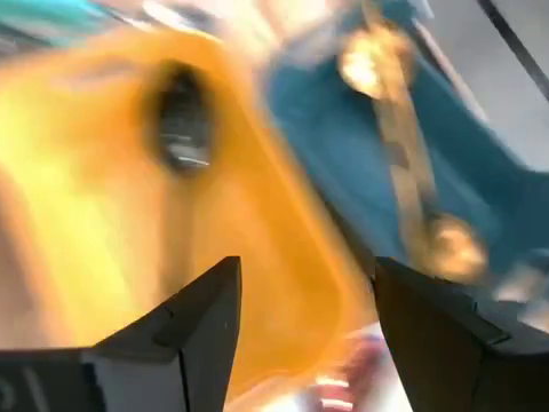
Is the yellow tray at (76, 206) less or more of a hazard to an arm working on the right side of the view than to one on the left?
[1] less
[2] more
[1] less
Suppose the gold spoon at (400, 126) gets flicked horizontally so it crosses the whole picture before leaving. Does it go right or left?
[1] right
[2] left
[2] left
Suppose the dark spoon at (178, 120) stays put and the gold spoon at (400, 126) gets nudged toward it. Seen from the camera, does the gold spoon at (400, 126) slide left or right?
[1] left
[2] right
[1] left
